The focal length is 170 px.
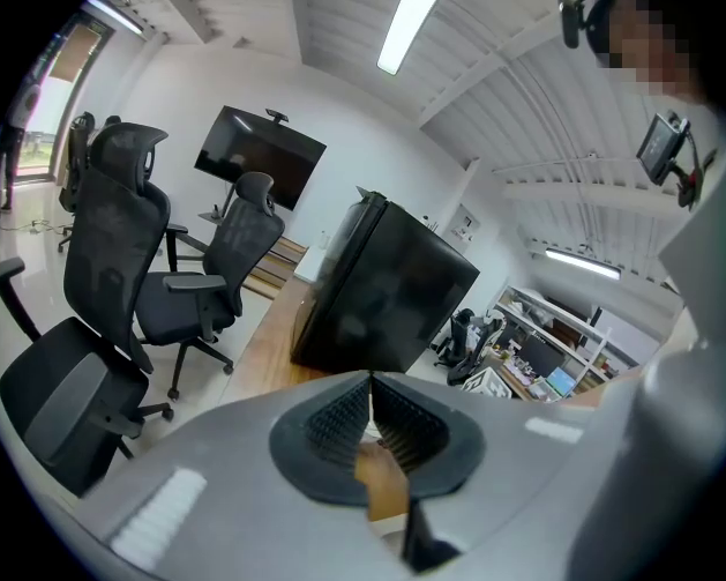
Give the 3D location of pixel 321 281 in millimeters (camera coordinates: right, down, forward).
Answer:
(-107, -24, 440)

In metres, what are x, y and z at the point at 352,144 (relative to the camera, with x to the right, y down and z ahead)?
(-0.123, -1.640, 1.620)

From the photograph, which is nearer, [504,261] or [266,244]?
[266,244]

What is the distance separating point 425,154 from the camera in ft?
5.811

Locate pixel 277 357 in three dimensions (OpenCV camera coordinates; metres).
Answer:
(-0.237, 0.186, 0.440)

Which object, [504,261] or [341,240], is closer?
[341,240]

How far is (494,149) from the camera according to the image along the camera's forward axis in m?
1.456

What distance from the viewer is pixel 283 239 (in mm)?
1867

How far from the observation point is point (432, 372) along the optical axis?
2265mm

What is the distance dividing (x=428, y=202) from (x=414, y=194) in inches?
8.53

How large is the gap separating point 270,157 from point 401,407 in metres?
1.927

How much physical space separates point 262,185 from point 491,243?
289.4 cm

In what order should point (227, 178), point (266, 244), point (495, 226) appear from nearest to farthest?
point (266, 244)
point (227, 178)
point (495, 226)

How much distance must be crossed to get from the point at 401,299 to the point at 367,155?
79.00 inches

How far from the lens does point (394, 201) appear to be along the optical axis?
1.923 meters

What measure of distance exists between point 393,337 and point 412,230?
29.4 cm

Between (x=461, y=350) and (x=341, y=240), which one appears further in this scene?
(x=461, y=350)

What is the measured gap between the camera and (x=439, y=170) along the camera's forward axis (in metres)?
1.868

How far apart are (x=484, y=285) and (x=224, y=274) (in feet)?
10.735

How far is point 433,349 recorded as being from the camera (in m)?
2.959

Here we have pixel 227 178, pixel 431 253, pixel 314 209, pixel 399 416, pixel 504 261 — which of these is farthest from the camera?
pixel 504 261

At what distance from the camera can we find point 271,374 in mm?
383

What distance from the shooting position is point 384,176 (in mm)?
1802
